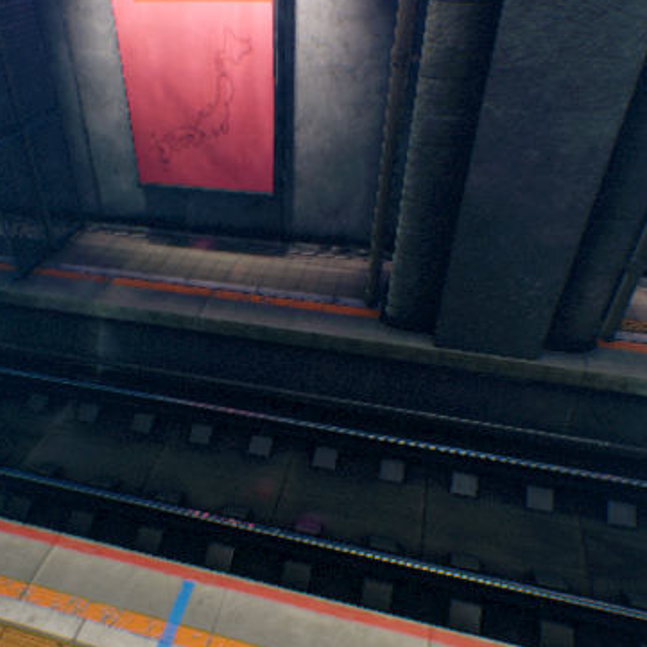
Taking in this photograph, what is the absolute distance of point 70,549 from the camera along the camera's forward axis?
581cm

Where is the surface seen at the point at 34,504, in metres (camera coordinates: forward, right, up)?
(7.56, -4.14, -2.60)

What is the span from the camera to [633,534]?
8036 mm

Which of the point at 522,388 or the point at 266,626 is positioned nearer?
the point at 266,626

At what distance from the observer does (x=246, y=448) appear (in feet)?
28.9

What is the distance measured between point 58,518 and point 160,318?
376 centimetres

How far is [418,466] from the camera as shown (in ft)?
28.7

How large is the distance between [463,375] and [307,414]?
8.39ft

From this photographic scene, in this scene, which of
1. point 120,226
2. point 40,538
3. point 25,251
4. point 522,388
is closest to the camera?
point 40,538

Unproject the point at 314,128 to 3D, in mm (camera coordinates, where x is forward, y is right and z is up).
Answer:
(10400, -237, 3384)

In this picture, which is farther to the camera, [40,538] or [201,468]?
[201,468]

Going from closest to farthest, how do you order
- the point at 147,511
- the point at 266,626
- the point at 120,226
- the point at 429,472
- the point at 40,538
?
the point at 266,626 → the point at 40,538 → the point at 147,511 → the point at 429,472 → the point at 120,226

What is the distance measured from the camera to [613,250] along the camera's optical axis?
27.5ft

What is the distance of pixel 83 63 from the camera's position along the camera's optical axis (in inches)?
409

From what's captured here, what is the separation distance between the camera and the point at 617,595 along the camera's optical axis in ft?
23.8

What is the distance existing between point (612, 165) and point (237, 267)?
20.3ft

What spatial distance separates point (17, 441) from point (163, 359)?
2815 millimetres

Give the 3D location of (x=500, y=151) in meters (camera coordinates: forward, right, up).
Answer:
(7.49, 2.08, 2.05)

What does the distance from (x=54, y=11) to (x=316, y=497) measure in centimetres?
943

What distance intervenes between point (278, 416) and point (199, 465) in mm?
1439

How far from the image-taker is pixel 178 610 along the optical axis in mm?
5366

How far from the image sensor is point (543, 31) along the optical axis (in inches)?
266

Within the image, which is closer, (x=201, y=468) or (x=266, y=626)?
(x=266, y=626)
